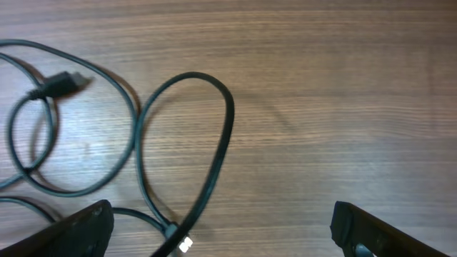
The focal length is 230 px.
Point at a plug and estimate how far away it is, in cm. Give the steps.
Location: (62, 84)
Edge pixels: (55, 75), (62, 96)
Apparent span = sqrt((62 - 55)^2 + (96 - 75)^2) = 22 px
Physical span: about 2.3 cm
Distance from the camera = focal length * physical span / apparent span = 230 * 2.3 / 22 = 24.0 cm
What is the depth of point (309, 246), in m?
0.235
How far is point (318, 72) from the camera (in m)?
0.254
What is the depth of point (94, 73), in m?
0.250
